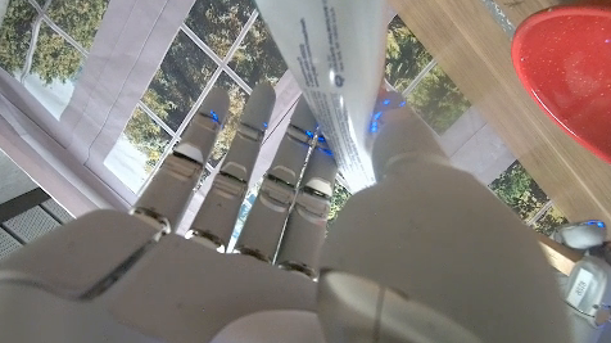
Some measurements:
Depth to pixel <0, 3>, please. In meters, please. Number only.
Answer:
0.615
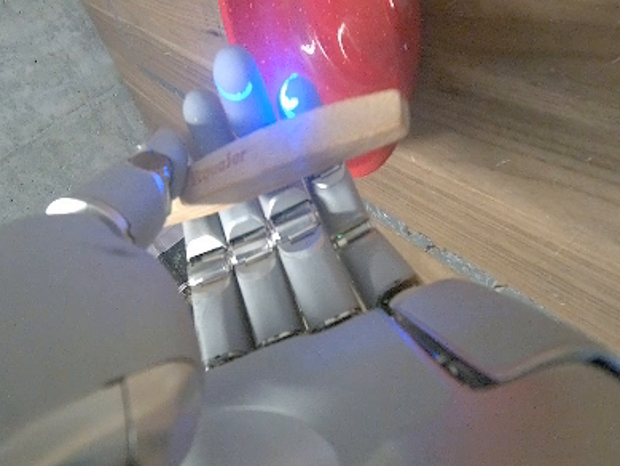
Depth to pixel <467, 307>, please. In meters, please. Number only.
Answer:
0.078
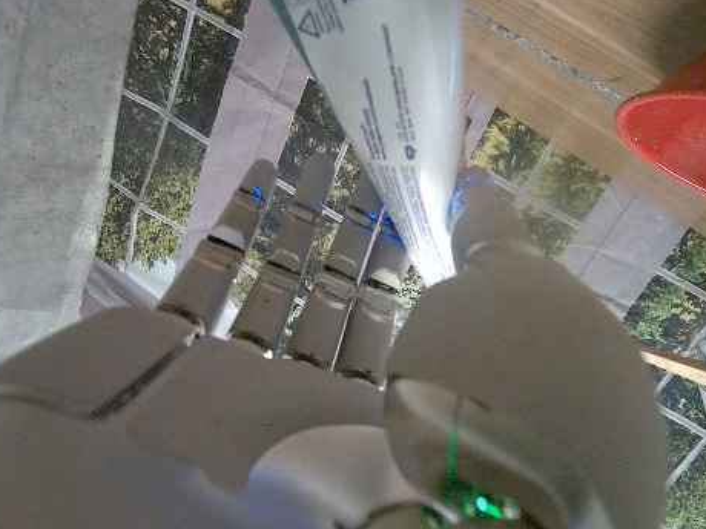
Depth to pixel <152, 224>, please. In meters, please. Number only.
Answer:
0.806
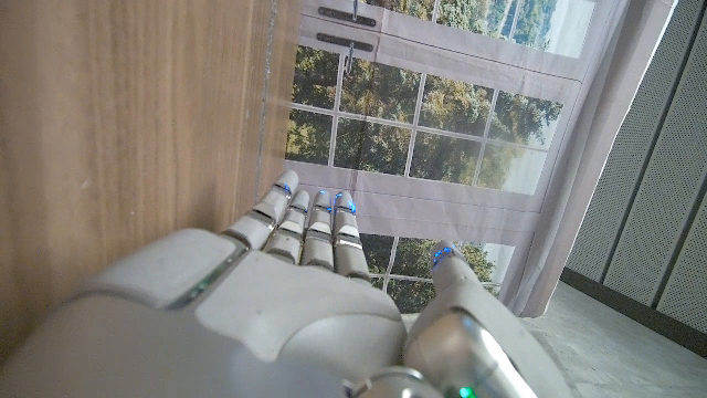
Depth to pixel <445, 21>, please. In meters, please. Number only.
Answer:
0.568
